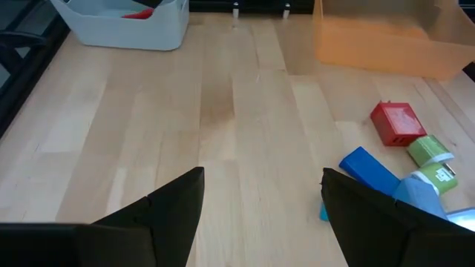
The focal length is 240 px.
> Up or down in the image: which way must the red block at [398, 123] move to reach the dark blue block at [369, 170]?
down
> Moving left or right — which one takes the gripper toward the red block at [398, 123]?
right
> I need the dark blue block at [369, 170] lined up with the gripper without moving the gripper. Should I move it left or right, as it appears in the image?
left
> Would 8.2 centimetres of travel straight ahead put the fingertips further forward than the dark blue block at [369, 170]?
no
